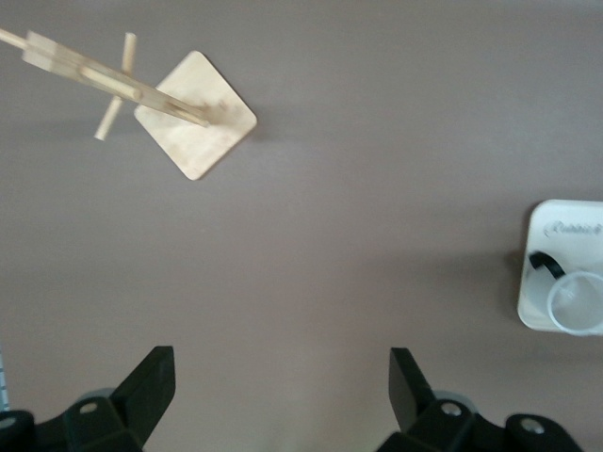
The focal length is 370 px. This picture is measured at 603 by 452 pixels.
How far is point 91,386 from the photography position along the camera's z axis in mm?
729

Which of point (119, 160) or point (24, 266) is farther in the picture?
point (24, 266)

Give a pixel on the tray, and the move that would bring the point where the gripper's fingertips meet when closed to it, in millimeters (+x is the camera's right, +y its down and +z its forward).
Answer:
[565,226], offset (444, -68, 436)

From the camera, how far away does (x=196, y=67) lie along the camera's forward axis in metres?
0.614

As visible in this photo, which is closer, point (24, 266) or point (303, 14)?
point (303, 14)

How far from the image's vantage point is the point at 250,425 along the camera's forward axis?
70.7 centimetres

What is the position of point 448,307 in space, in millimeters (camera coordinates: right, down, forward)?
(254, 136, 639)

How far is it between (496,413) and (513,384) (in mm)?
64

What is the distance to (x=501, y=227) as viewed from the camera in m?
0.612

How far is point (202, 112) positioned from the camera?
62.0 cm

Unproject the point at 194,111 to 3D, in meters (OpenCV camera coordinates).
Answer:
(-0.173, -0.186, 0.571)

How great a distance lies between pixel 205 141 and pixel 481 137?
46.3cm

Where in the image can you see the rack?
(198, 127)

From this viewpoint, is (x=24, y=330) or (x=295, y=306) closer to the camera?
(x=295, y=306)

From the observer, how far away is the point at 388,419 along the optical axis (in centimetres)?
67.8

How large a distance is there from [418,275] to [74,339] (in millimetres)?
674

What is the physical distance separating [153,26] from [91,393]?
708mm

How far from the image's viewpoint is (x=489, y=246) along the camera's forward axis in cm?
61.8

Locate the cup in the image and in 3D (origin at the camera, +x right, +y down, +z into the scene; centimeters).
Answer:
(577, 304), at (45.0, 12.3, 59.8)

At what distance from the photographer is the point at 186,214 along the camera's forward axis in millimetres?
661
